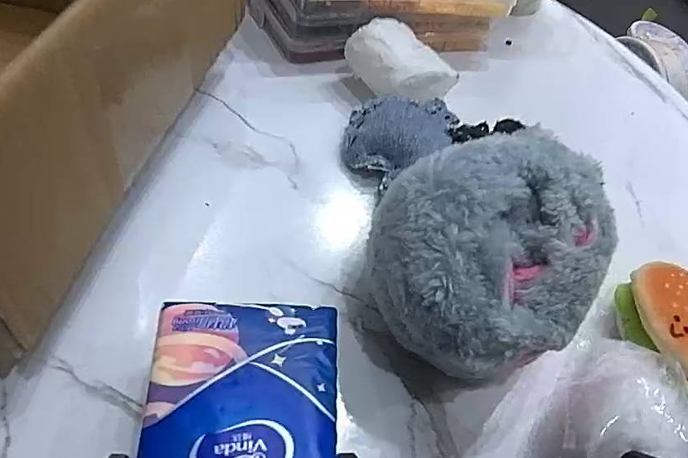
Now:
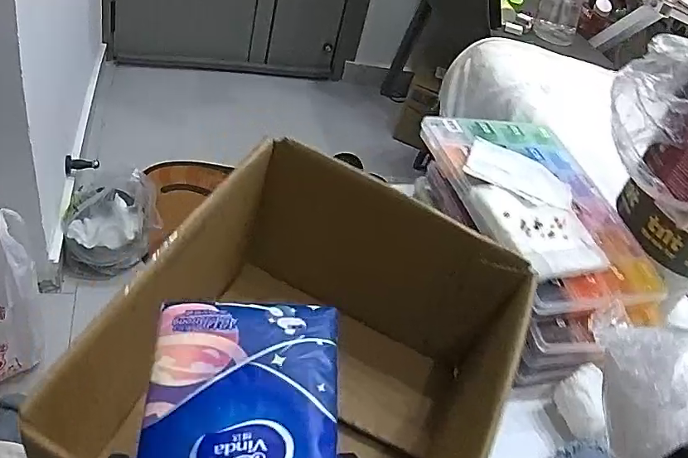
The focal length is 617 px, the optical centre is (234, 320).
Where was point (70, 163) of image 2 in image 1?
out of view
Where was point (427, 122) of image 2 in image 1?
out of view
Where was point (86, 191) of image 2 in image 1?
out of view
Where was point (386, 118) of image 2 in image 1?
out of view
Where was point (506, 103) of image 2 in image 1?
out of view
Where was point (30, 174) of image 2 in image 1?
out of view
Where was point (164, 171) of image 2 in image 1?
hidden
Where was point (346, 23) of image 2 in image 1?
out of view
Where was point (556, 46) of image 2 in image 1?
out of view
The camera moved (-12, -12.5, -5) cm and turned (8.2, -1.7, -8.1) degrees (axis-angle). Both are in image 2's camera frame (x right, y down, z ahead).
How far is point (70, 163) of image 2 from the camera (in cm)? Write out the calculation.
In image 1: out of view, so can't triangulate
Depth ≈ 131.4 cm
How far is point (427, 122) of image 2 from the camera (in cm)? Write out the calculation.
In image 1: out of view, so can't triangulate
Depth ≈ 43.1 cm
